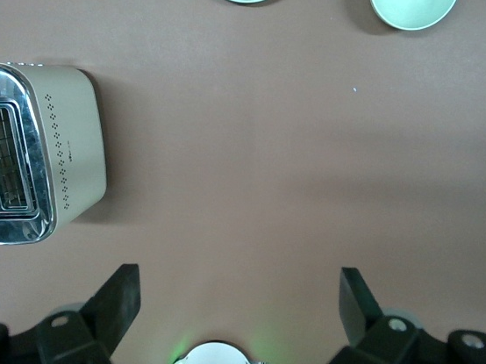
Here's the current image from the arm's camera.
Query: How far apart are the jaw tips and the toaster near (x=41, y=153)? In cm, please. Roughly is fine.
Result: Approximately 40 cm.
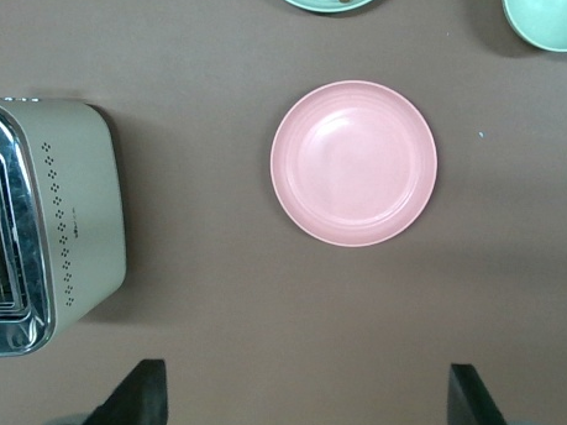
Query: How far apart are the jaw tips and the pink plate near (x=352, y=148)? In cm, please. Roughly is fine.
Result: Approximately 44 cm.
